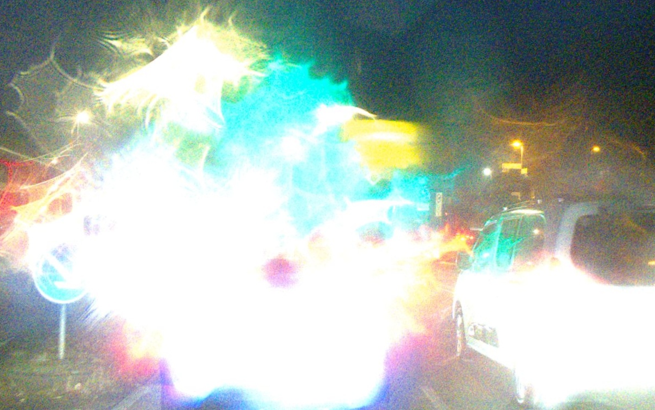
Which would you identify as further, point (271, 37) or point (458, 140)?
point (458, 140)

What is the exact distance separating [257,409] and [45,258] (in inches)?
148

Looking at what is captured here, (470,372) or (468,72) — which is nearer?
(470,372)

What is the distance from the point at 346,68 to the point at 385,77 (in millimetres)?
1922

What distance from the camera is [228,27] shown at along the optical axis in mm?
6051

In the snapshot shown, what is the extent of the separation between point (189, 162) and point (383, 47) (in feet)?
89.9

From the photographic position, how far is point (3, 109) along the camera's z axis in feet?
28.1

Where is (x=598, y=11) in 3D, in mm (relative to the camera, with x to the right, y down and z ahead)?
(2081, -1416, 6815)

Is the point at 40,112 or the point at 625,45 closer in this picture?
the point at 625,45

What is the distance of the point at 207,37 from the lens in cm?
1710

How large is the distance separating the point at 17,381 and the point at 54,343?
91.6 inches

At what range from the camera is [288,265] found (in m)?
6.11

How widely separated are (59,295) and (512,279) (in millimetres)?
4505

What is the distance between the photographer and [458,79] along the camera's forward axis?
4326cm

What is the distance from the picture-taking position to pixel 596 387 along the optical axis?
22.4ft

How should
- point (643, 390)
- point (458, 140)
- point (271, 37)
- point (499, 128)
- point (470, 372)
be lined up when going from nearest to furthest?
point (271, 37), point (643, 390), point (470, 372), point (458, 140), point (499, 128)

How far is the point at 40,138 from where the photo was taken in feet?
28.9

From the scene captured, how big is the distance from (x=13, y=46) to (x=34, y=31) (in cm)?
26

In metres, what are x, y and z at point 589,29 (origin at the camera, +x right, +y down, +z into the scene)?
(2.06, -1.32, 6.99)

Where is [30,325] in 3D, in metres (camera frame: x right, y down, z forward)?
(-2.94, 1.14, 8.69)

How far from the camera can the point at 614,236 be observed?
7027 millimetres

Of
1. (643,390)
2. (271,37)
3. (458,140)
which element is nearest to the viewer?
(271,37)

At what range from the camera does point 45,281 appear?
28.8 ft
